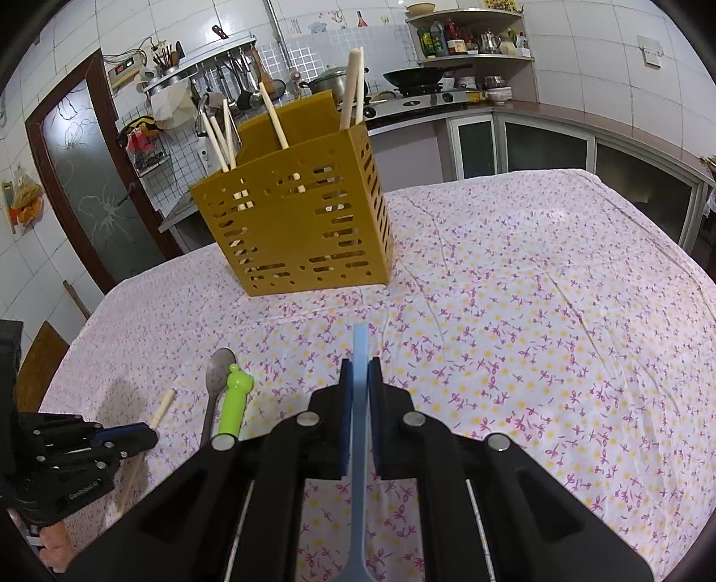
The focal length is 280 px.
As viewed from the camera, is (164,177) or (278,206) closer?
(278,206)

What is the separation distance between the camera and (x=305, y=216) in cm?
20.6

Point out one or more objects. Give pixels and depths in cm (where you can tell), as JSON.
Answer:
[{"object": "utensil", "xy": [360, 354]}, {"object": "holder", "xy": [296, 228], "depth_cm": 21.5}, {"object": "bench", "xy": [537, 314], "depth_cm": 16.5}, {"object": "spoon", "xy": [217, 381], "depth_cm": 19.1}]

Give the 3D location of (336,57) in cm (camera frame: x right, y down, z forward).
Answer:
(-12.1, -129.7, 109.0)

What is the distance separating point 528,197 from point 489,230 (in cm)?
10.3

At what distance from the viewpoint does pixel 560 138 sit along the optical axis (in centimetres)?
78.8

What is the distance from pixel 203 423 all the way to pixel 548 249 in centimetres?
32.2

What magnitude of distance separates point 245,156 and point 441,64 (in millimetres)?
1754

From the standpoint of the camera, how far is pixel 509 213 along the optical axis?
263mm

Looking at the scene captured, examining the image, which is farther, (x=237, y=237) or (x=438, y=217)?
(x=438, y=217)

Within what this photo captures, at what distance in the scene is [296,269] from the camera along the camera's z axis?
0.243m

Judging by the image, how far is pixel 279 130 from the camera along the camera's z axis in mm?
215

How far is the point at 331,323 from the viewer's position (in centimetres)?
21.6

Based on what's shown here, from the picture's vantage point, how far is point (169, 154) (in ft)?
3.367

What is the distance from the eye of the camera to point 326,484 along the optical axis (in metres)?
0.123

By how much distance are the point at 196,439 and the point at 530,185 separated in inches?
18.25

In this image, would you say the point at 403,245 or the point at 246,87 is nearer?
the point at 403,245

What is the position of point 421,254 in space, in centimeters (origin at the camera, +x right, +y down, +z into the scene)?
(5.8, -3.6, 25.1)
